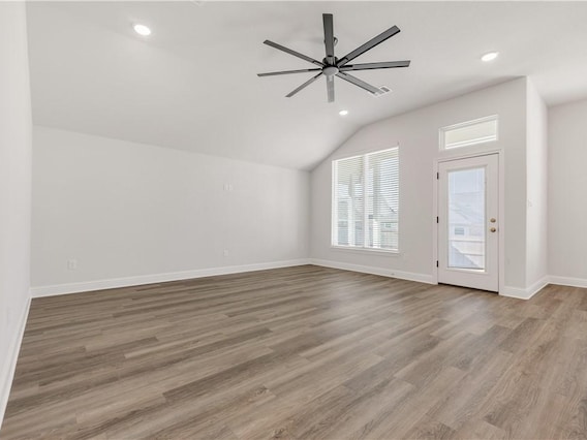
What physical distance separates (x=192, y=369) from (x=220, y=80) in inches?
140

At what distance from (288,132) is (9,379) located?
5060mm

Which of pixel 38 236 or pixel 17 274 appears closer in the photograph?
pixel 17 274

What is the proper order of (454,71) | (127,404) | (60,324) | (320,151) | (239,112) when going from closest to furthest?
(127,404) → (60,324) → (454,71) → (239,112) → (320,151)

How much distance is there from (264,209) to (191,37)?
4.04m

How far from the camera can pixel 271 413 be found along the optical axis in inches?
62.1

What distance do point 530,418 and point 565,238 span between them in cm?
489

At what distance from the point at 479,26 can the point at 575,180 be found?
3.68m

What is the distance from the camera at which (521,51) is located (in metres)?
3.47

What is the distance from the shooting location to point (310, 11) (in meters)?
2.78

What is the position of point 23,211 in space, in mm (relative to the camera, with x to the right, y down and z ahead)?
(-2807, -92, 2904)

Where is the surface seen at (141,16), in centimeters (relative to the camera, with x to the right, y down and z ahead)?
(-150, -201, 277)

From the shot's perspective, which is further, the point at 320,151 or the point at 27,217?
the point at 320,151

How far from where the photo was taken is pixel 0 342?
5.30 feet

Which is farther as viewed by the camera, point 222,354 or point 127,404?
point 222,354

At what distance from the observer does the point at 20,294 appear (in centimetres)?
271

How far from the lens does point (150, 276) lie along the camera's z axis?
500 centimetres

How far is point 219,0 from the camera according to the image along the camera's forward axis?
2620 millimetres

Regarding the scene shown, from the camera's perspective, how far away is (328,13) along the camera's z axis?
8.46ft

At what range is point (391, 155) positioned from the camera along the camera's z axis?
5777 millimetres

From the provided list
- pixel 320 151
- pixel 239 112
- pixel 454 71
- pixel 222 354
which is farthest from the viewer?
pixel 320 151

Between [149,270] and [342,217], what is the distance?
14.1 ft

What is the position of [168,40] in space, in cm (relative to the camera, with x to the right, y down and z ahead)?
(-138, -199, 313)
